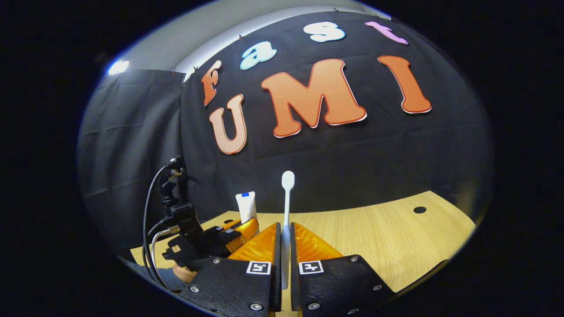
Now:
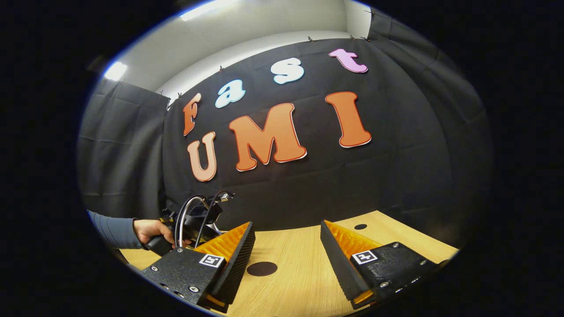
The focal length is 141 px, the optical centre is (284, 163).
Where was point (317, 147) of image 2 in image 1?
[376, 109]
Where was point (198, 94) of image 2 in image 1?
[217, 61]
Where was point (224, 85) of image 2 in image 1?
[248, 48]
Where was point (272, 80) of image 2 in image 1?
[308, 38]
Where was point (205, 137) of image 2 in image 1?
[231, 101]
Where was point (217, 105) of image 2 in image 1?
[243, 66]
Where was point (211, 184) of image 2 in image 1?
[240, 156]
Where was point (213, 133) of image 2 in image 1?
[240, 95]
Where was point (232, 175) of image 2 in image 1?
[268, 143]
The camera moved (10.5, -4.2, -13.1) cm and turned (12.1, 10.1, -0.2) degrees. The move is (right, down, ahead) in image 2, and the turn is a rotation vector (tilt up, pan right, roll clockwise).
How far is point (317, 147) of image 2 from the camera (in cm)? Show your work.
In image 1: (376, 109)
Lens distortion: too large to triangulate
Depth ≈ 58.4 cm
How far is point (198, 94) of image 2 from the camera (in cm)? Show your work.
In image 1: (217, 61)
Lens distortion: too large to triangulate
Depth ≈ 86.1 cm
